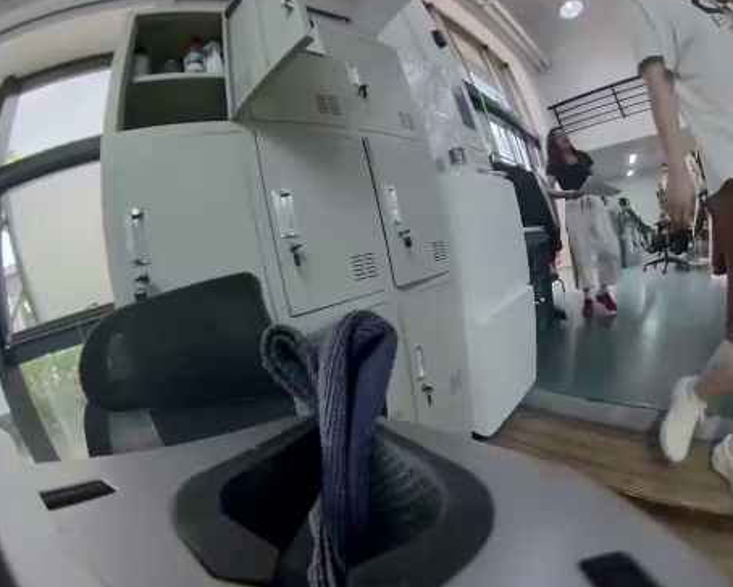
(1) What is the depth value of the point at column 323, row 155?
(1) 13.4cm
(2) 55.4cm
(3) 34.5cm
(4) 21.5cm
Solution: 2
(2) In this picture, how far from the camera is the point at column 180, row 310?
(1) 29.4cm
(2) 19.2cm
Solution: 1
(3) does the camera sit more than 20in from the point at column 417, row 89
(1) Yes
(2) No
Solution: 1
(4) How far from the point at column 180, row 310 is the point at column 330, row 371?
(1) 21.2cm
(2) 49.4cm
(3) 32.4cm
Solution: 3
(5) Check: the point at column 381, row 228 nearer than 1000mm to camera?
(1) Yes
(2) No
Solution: 1
